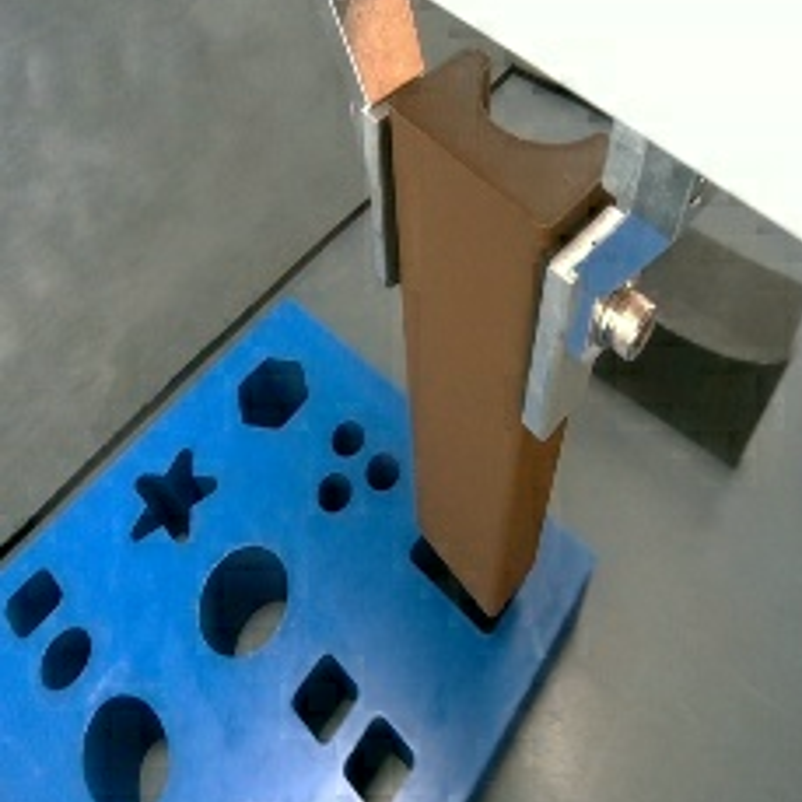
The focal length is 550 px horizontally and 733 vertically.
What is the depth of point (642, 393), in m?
0.360
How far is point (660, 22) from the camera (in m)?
0.074
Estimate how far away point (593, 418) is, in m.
0.364
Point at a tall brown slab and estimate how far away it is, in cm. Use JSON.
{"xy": [485, 211], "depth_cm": 12.2}
